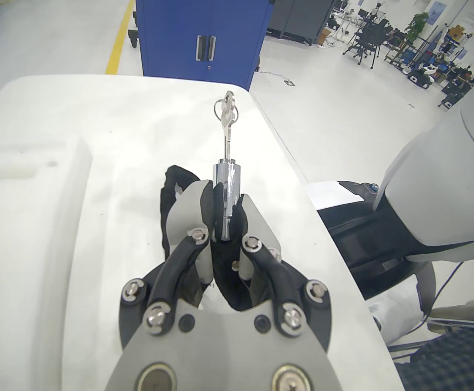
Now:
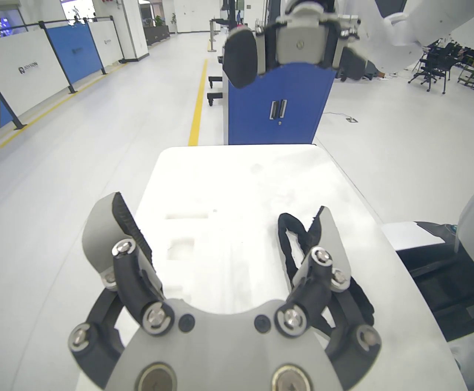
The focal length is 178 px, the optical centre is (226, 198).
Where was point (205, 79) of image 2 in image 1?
[129, 15]
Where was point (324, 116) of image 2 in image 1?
[262, 74]
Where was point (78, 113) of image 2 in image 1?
out of view
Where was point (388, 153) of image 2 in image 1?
[318, 118]
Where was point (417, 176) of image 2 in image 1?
[341, 142]
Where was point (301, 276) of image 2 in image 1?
on the gripper
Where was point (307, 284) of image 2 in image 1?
on the gripper
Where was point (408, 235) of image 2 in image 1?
[329, 194]
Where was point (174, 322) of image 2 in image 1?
on the gripper
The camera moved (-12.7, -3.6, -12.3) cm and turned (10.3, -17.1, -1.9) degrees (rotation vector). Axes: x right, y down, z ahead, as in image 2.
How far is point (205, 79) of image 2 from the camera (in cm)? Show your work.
Match in image 1: (129, 15)
Lens distortion: too large to triangulate
Estimated depth ≈ 339.0 cm
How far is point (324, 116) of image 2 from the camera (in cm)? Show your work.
Match in image 1: (262, 74)
Lens distortion: small
Without the rotation = (262, 74) rotated by (-10.3, 17.1, 1.9) degrees = (319, 108)
Parallax in y = 108 − 116 = -8 px, too small to triangulate
Estimated depth ≈ 238.2 cm
